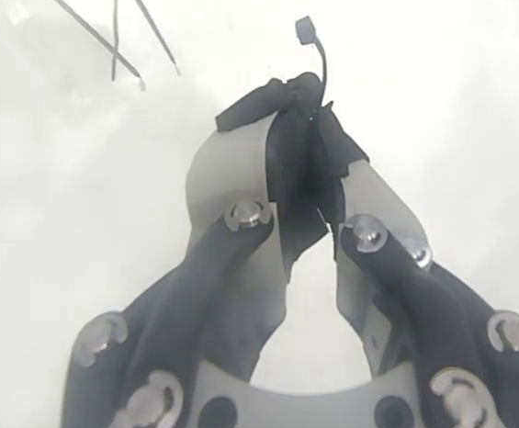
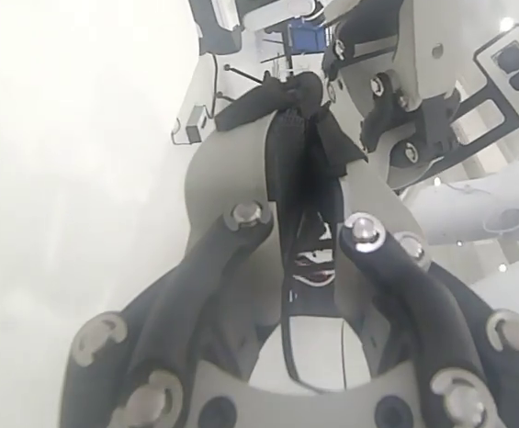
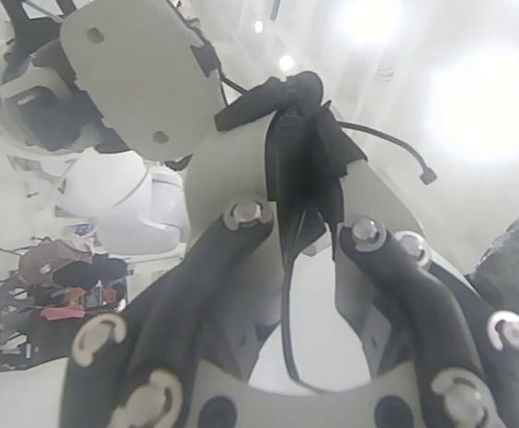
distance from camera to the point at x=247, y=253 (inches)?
That's 3.6 in.

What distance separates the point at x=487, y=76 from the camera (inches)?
124.7 in.

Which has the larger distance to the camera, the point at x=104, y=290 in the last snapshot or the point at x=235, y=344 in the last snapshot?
I think the point at x=104, y=290 in the last snapshot.

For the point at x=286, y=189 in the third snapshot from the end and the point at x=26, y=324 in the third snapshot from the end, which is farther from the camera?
The point at x=26, y=324 in the third snapshot from the end is more distant.

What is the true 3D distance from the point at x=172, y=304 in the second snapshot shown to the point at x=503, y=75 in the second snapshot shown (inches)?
It's about 8.7 in.

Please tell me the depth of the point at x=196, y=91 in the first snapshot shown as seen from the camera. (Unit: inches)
The point at x=196, y=91 in the first snapshot shown sits about 8.7 in away.

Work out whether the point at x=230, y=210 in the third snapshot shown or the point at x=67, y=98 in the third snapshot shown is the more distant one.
The point at x=67, y=98 in the third snapshot shown is deeper.

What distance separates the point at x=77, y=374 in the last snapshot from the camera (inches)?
Its depth is about 3.1 in.

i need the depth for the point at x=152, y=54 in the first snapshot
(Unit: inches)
8.1 in from the camera.

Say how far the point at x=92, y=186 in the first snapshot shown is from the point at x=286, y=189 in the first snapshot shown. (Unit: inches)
Around 5.5 in, point to point.

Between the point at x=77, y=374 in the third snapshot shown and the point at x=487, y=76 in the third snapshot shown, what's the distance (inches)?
Around 153.1 in.

